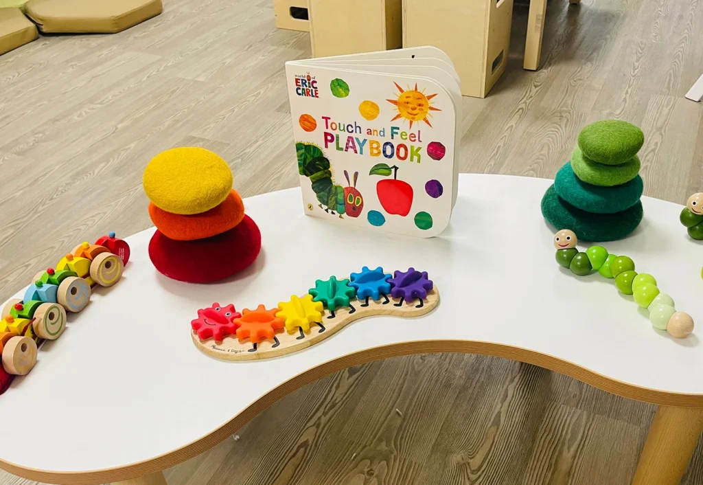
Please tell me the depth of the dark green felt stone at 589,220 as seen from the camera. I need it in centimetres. Approx. 150 centimetres.
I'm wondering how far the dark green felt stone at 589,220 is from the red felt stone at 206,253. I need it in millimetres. Approx. 573 millimetres.
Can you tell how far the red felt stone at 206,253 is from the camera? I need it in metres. Approx. 1.45 metres.
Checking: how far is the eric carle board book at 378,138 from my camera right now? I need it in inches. Approx. 59 inches.
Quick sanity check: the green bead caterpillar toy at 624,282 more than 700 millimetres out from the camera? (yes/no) Yes.
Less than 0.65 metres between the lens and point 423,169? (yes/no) No.
